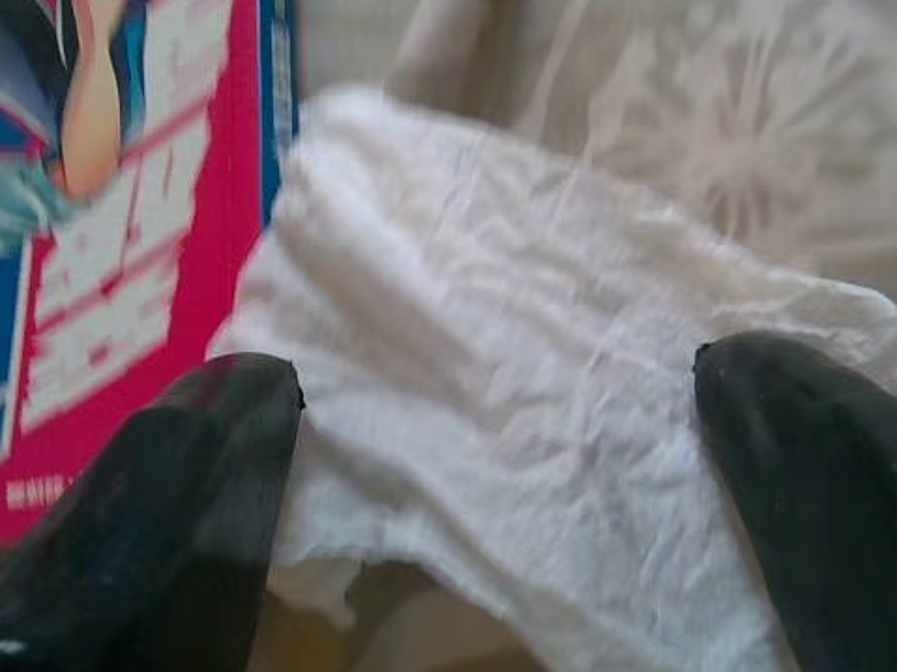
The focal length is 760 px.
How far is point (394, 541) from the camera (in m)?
0.10
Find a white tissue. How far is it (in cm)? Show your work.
Position in the image: (521, 450)
Opposite edges: (496, 617), (660, 199)
Span in pixels = √((660 - 496)² + (617 - 199)²) = 449 px
Actual span ≈ 6.6 cm
Depth = focal length × actual span / span in pixels = 760 × 6.6 / 449 = 11.2 cm
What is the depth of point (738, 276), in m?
0.11
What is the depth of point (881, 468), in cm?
6.4
